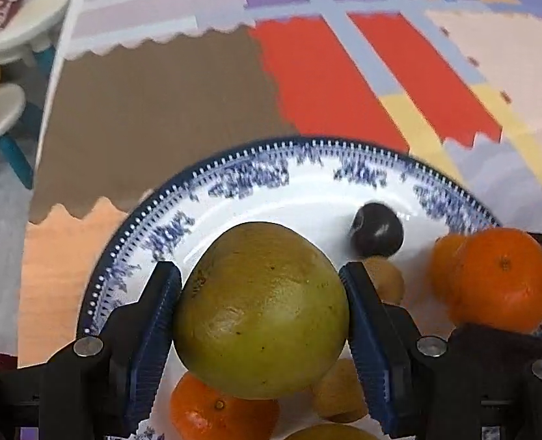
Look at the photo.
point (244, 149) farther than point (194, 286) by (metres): 0.119
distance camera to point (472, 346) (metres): 0.108
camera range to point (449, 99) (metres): 0.273
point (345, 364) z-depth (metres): 0.144
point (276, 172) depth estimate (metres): 0.216
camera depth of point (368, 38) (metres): 0.315
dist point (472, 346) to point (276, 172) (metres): 0.140
